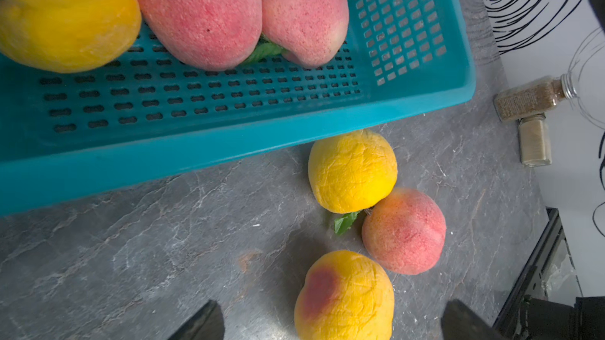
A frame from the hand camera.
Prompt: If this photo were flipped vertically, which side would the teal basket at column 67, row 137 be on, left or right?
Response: left

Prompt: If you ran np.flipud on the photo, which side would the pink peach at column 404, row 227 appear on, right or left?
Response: right

